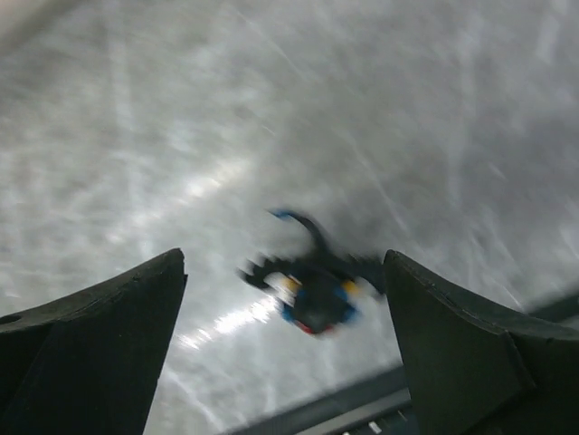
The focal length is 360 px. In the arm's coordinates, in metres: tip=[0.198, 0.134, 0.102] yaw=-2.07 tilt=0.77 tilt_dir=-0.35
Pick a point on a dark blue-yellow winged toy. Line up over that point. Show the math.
Dark blue-yellow winged toy: at (314, 287)
Spot straight below the gripper: (309, 226)
Error right in the image ≈ 0.009 m
Error up in the image ≈ -0.027 m
Image right, in the arm's axes = (cos(yaw), sin(yaw)) = (cos(-2.07), sin(-2.07)) = (-0.479, -0.878)
Image up, in the arm's axes = (-sin(yaw), cos(yaw)) = (0.878, -0.479)
Move = error right × image right + error up × image up = 0.009 × (-0.479, -0.878) + (-0.027) × (0.878, -0.479) = (-0.028, 0.005) m
Target = tip + move = (0.198, 0.134) + (-0.028, 0.005) = (0.170, 0.139) m
Distance to move = √((-0.028)² + 0.005²) = 0.028 m
Lined up to begin with (within 0.02 m)? 0.028 ≥ 0.02, so no
